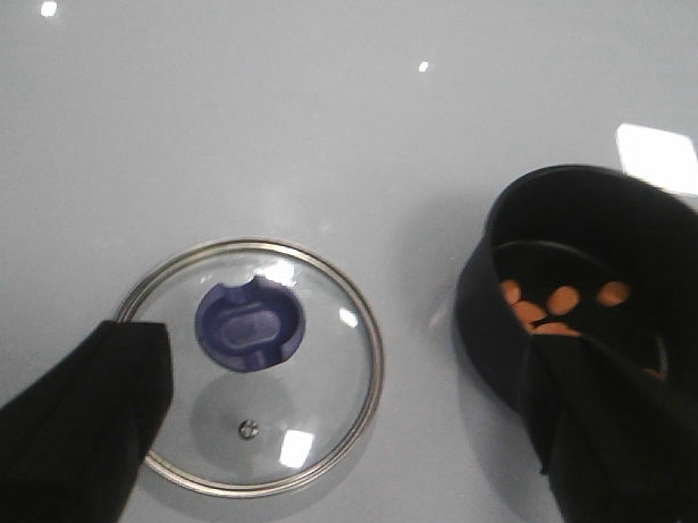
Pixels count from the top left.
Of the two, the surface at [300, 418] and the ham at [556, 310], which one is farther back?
The ham at [556, 310].
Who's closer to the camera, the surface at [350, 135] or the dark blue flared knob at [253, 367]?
The dark blue flared knob at [253, 367].
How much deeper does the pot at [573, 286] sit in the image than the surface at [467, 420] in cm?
About 6.1 centimeters.
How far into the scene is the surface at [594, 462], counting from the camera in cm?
About 8.0 centimeters.
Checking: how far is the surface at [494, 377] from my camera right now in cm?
About 35.8 centimeters.
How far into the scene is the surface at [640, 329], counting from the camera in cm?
About 40.8 centimeters.
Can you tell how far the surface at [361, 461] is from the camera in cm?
About 34.1 centimeters.
